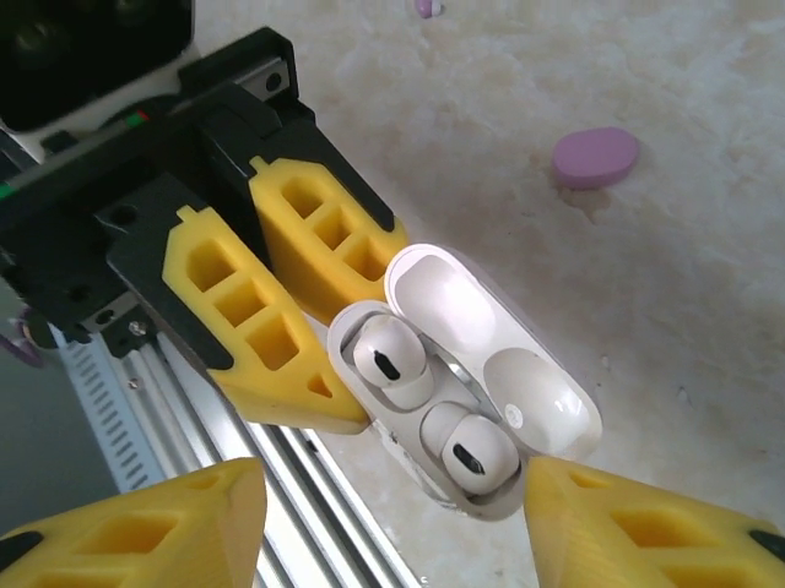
> In a horizontally mirrored copy of this shot, the seated earbud at pixel column 390, row 360 sits on which side of the pink disc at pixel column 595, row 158, right or left?
right
> Should a gripper that must stay clear of the seated earbud at pixel column 390, row 360 avoid moving left from the pink disc, as seen by the camera?
yes
> Relative to the seated earbud at pixel column 390, row 360, does the pink disc belong to the background or the foreground of the shot?
the background
> Which of the seated earbud at pixel column 390, row 360 or the pink disc would a ball rolled straight from the camera at constant speed take longer to hit, if aimed at each in turn?
the pink disc
> If an opening were sized for the seated earbud at pixel column 390, row 360 but the pink disc needed to pass through, would it be too narrow or too wide?
too narrow
